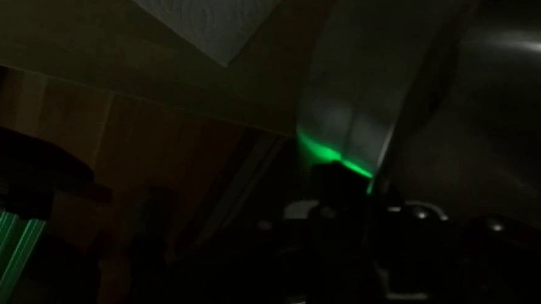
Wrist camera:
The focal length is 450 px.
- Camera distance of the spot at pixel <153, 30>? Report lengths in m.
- I'd estimate 0.309 m.
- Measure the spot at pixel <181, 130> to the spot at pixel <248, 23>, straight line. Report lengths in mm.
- Somewhere around 1120 mm.
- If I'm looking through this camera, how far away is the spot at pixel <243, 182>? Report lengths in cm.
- Somewhere near 160.6 cm.
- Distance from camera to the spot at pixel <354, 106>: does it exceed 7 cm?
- yes
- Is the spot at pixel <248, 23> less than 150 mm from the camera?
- no
